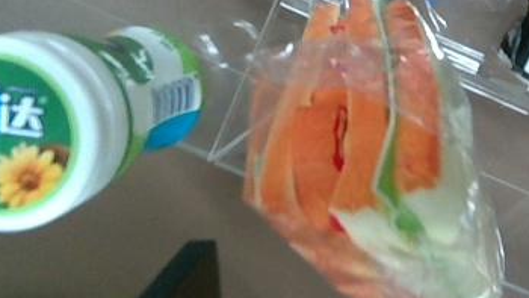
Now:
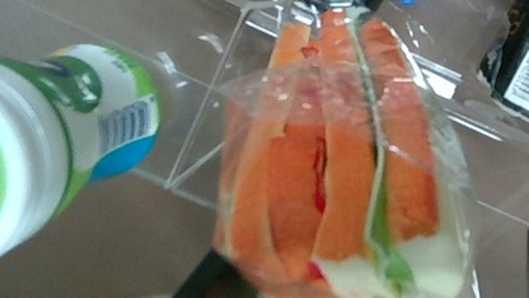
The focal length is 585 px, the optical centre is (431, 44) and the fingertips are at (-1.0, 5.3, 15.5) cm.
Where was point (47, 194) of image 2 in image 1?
[112, 155]
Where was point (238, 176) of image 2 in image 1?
[268, 140]
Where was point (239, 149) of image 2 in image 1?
[270, 116]
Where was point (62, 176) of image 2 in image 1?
[124, 140]
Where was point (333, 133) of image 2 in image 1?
[353, 102]
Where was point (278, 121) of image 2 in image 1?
[306, 91]
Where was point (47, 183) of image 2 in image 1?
[112, 145]
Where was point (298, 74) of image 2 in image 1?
[326, 49]
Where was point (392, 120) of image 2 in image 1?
[407, 88]
